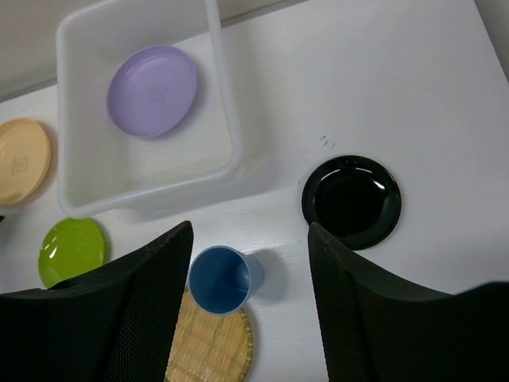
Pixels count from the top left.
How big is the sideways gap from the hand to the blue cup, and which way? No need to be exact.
52 millimeters to the left
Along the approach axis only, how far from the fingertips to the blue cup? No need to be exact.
131 millimeters
